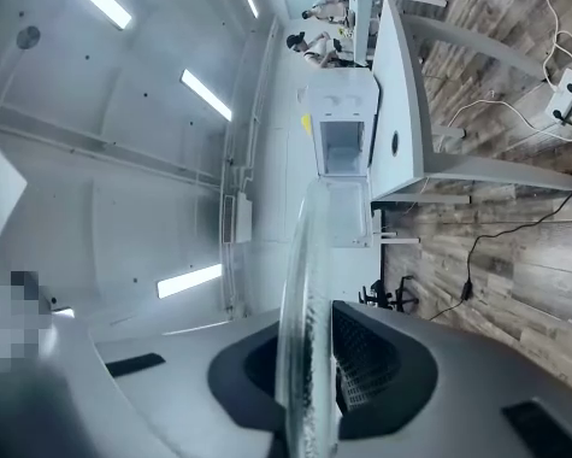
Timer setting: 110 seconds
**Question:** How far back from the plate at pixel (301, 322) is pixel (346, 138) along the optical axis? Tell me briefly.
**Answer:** Roughly 81 cm farther from the camera.

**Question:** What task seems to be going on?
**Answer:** A glass plate seems to be being moved into or out of an open microwave.

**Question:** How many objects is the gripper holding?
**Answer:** The gripper is holding one object.

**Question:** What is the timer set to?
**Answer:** The timer is set to 110 seconds.

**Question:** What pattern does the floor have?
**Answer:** The floor has a wood-grain plank pattern.

